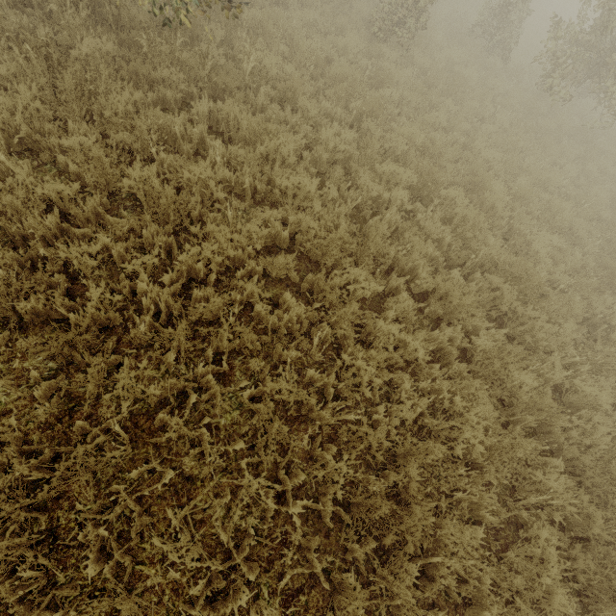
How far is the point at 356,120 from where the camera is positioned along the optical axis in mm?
6938

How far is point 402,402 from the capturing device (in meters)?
3.97

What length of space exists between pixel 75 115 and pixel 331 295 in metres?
4.39

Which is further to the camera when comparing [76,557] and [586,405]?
[586,405]

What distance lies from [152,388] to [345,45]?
10.1 metres

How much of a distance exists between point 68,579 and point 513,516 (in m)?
4.51

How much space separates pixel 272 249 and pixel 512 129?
861 cm

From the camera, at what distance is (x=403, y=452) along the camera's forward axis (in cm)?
348

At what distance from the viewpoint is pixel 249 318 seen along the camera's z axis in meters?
3.88

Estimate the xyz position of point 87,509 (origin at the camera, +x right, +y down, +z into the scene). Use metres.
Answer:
(-1.84, 1.68, 2.57)

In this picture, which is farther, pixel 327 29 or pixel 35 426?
pixel 327 29

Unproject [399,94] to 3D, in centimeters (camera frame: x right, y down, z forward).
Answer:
(237, -550, 794)

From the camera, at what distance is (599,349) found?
16.9ft

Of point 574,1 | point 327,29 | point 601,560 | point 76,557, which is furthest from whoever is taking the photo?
point 574,1

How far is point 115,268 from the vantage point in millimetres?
3652

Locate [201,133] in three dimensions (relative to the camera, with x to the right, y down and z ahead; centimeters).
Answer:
(-170, -279, 491)

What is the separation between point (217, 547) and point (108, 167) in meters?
4.34

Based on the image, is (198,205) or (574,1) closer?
(198,205)

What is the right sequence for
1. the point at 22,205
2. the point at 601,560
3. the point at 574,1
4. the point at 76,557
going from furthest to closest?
1. the point at 574,1
2. the point at 601,560
3. the point at 22,205
4. the point at 76,557

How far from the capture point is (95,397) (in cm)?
297

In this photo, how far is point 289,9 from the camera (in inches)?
336

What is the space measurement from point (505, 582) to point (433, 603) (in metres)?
0.71

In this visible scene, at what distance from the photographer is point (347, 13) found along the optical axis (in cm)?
966
